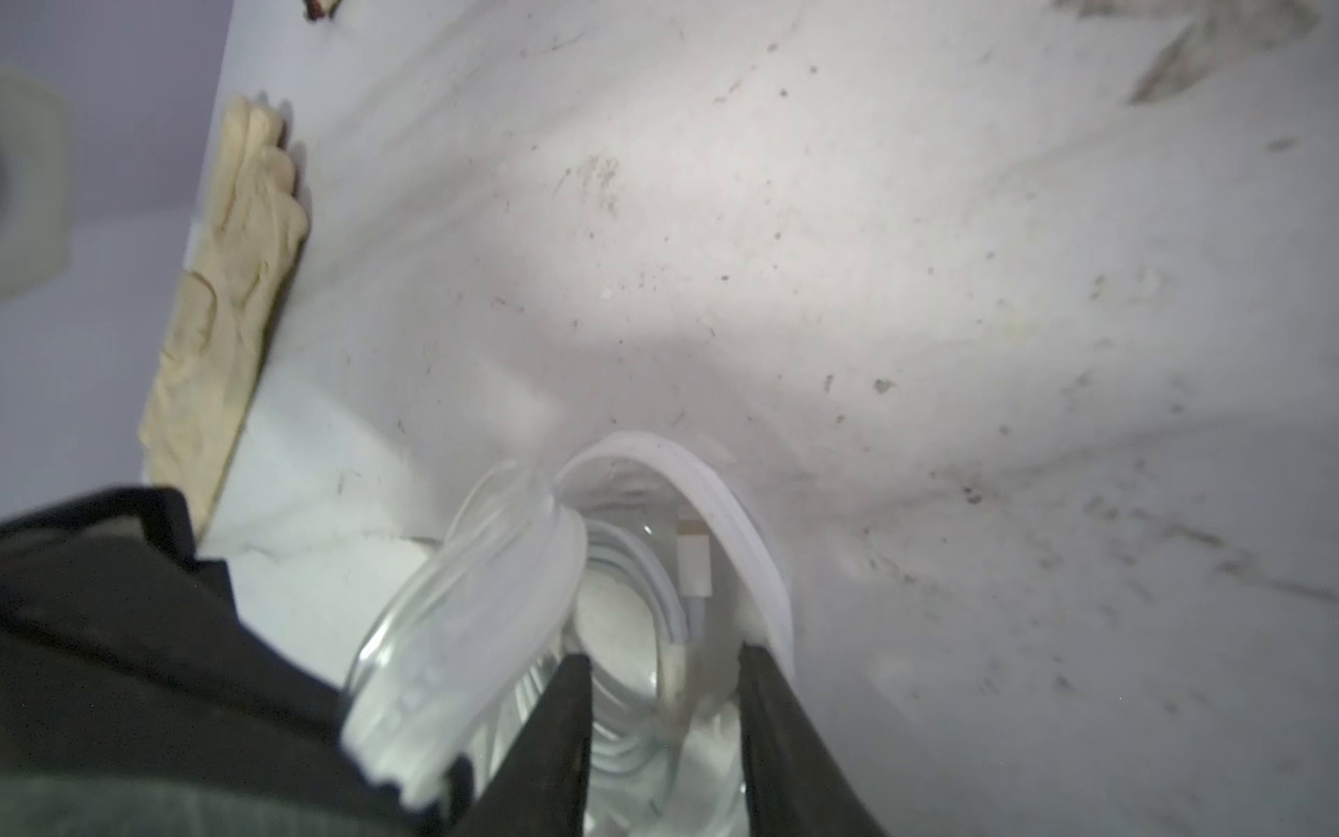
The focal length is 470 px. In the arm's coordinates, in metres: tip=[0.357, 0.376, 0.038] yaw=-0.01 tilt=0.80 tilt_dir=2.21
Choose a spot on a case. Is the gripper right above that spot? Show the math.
Case: pixel (754, 536)
Going straight down, the gripper lands at: (704, 651)
Gap right in the image ≈ 0.013 m
Gap up in the image ≈ 0.025 m
Image right, in the arm's axes = (cos(yaw), sin(yaw)) = (cos(-0.01), sin(-0.01)) = (1.000, -0.010)
Image up, in the arm's axes = (-sin(yaw), cos(yaw)) = (0.010, 1.000)
Move = gap right * image right + gap up * image up = 0.013 * (1.000, -0.010) + 0.025 * (0.010, 1.000) = (0.013, 0.025) m
Goal = tip + move = (0.357, 0.376) + (0.013, 0.025) = (0.370, 0.401) m
Length of the move = sqrt(0.013^2 + 0.025^2) = 0.028 m
Lined up (within 0.02 m)? 0.028 >= 0.02, so no
